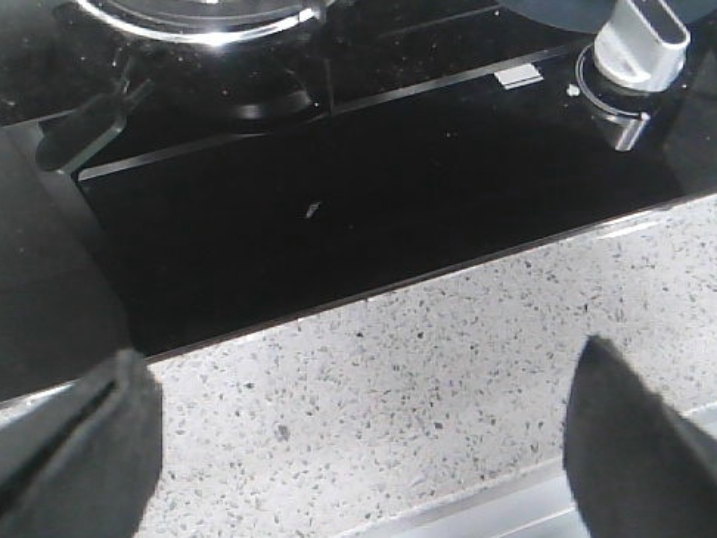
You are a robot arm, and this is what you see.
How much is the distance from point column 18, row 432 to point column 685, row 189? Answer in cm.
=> 30.3 cm
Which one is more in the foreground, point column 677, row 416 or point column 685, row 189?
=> point column 677, row 416
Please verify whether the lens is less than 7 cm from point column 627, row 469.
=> no
